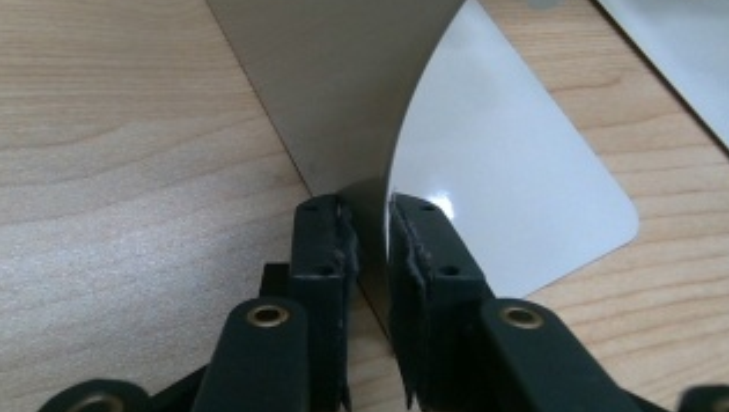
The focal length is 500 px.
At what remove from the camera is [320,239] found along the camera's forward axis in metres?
0.082

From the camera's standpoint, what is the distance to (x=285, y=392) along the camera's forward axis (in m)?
0.055

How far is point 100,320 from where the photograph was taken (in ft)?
0.310

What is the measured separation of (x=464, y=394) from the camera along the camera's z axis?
0.246ft

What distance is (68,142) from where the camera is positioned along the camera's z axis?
10.9 centimetres

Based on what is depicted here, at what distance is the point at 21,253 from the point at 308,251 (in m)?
0.063

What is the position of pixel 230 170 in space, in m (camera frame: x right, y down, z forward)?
(-0.032, -0.009, 0.118)

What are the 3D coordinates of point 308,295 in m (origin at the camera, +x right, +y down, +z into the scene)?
(-0.008, 0.013, 0.073)

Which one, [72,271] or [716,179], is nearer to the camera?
[72,271]

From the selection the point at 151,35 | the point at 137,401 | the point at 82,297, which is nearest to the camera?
the point at 137,401

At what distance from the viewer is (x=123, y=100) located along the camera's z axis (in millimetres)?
118

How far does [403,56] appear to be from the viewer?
0.228 ft

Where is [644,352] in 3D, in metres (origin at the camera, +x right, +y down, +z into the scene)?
(0.066, 0.035, 0.126)

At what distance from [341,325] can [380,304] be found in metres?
0.019

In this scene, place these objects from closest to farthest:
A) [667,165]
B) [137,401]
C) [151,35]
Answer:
[137,401] → [151,35] → [667,165]

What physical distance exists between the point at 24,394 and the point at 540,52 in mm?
168

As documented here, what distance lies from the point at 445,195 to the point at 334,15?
6.0cm

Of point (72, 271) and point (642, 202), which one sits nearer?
point (72, 271)

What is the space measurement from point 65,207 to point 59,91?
0.032 meters

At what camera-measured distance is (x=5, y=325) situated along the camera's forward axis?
0.089 meters

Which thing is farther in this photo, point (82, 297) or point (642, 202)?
point (642, 202)

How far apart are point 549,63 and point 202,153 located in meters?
0.115

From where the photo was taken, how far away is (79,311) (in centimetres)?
9.4
